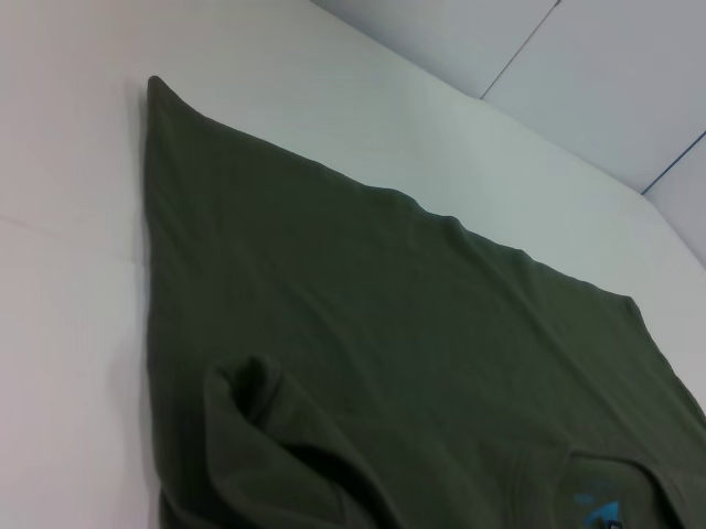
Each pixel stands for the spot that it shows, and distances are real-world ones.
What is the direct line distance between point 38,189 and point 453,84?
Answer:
Approximately 68 cm.
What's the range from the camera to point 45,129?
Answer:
Approximately 35 cm.
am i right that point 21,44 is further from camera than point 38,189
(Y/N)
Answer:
Y.
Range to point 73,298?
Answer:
Approximately 28 cm.
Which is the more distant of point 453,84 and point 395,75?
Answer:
Point 453,84.
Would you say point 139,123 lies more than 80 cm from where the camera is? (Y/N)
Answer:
N.
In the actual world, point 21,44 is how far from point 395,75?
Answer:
Approximately 47 cm.
